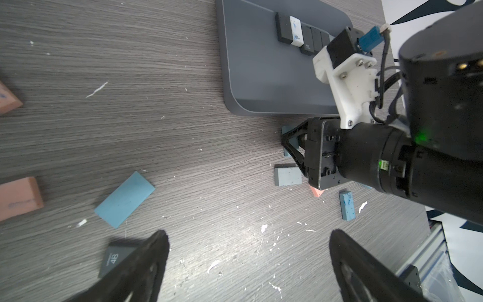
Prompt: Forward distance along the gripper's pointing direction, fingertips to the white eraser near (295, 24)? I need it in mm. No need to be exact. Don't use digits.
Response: Two hundred ninety millimetres.

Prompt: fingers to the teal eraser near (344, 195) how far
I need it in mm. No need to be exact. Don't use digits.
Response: Two hundred seventy-nine millimetres.

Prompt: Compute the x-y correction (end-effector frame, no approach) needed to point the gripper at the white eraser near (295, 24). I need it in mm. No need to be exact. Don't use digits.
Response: Right by eighty-seven millimetres, up by one hundred thirty-two millimetres.

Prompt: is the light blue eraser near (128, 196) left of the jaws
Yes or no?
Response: Yes.

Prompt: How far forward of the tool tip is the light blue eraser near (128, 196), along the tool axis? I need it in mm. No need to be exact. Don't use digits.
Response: Sixty millimetres.

